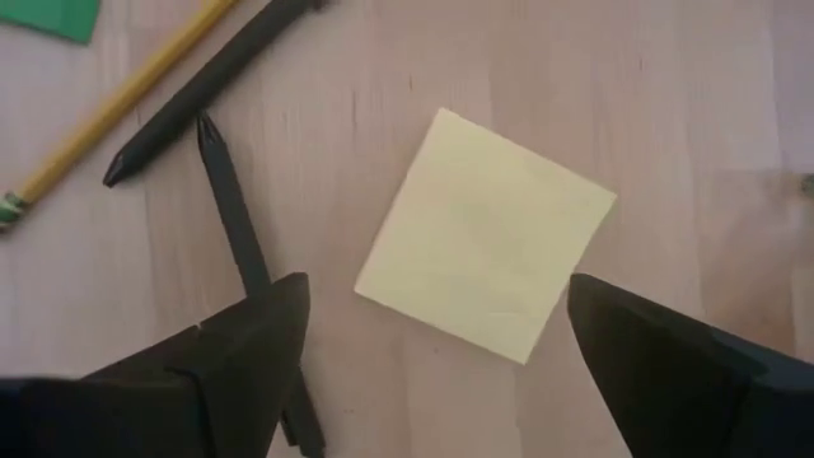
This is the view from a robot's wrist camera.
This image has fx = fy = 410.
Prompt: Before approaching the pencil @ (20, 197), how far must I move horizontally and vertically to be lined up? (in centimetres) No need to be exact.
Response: 15 left and 1 up

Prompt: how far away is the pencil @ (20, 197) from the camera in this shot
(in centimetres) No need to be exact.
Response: 15

